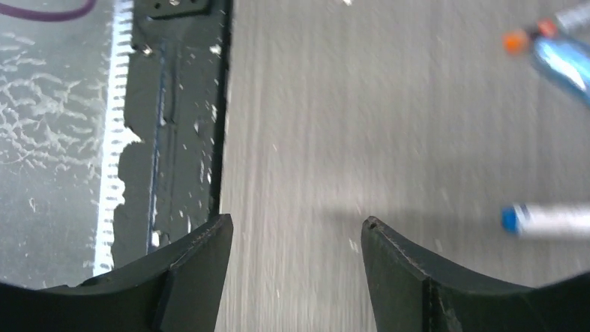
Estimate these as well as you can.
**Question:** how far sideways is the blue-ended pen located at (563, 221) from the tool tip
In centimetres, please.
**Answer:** Roughly 15.5 cm to the right.

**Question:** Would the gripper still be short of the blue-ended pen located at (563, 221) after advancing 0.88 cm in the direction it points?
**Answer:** Yes.

